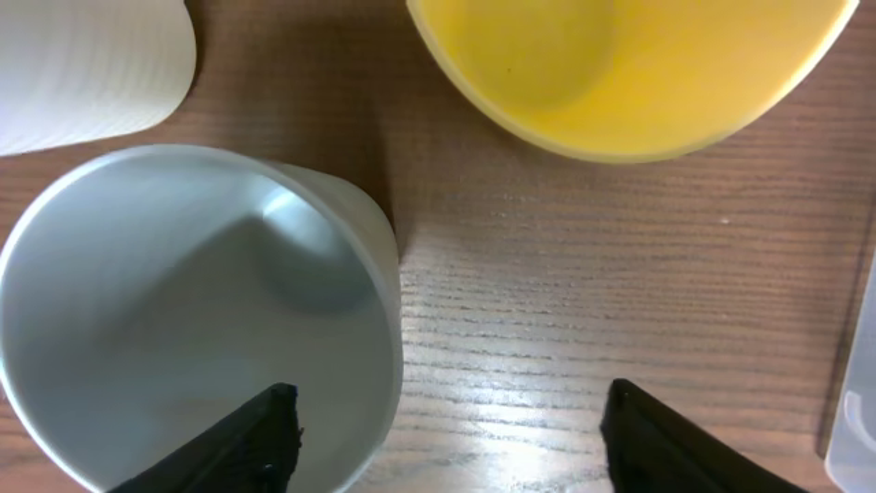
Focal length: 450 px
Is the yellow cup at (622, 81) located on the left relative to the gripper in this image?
No.
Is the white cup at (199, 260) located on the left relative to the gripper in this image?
Yes.
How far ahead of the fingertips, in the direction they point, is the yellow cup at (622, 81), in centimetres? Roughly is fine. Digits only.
7
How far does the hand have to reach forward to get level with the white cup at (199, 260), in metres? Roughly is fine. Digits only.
0.05
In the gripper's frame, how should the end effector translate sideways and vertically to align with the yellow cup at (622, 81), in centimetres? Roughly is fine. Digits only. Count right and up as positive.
[5, 6]
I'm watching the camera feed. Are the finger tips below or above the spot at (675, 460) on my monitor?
Above.
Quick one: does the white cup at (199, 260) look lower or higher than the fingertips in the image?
Higher.
